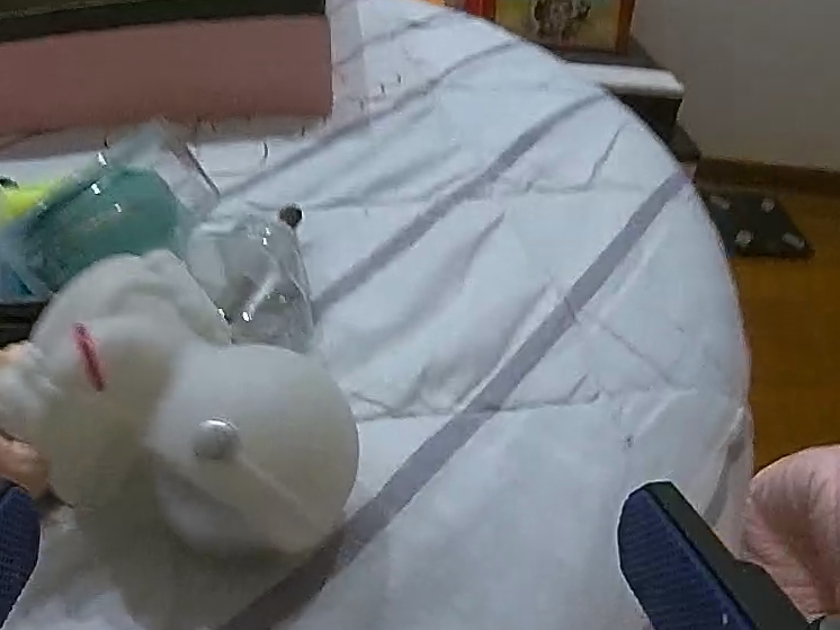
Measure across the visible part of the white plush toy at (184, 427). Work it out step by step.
Real span ≈ 6.8 cm
Opposite edges: (40, 319), (326, 535)
Span in pixels = √((326 − 40)² + (535 − 319)²) = 358 px
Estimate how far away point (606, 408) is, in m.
0.16
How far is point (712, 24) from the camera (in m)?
1.37
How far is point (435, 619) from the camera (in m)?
0.12
